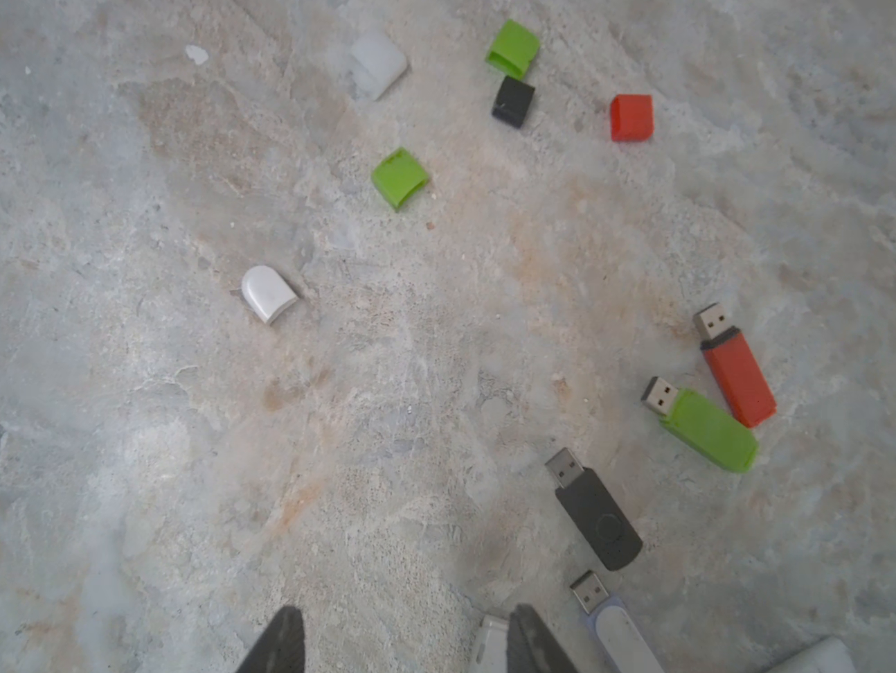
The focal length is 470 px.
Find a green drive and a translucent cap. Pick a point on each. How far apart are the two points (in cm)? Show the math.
Green drive: at (708, 426), depth: about 20.9 cm
Translucent cap: at (377, 63), depth: about 20.8 cm
Offset across the image: about 21.1 cm
Depth offset = 20.9 - 20.8 = 0.1 cm
Distance = sqrt(offset across the image^2 + depth offset^2) = sqrt(21.1^2 + 0.1^2) = 21.1 cm
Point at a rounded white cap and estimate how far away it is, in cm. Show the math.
Location: (269, 294)
Edge pixels: (247, 270), (282, 311)
Size in the image = sqrt((282 - 247)^2 + (311 - 270)^2) = 54 px
Real size: about 2.2 cm
Distance from the camera = focal length * real size / size in the image = 470 * 2.2 / 54 = 19.1 cm
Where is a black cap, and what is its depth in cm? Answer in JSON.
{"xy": [512, 101], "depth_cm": 20.9}
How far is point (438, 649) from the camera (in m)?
0.198
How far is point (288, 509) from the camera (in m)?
0.195
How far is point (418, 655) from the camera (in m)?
0.198
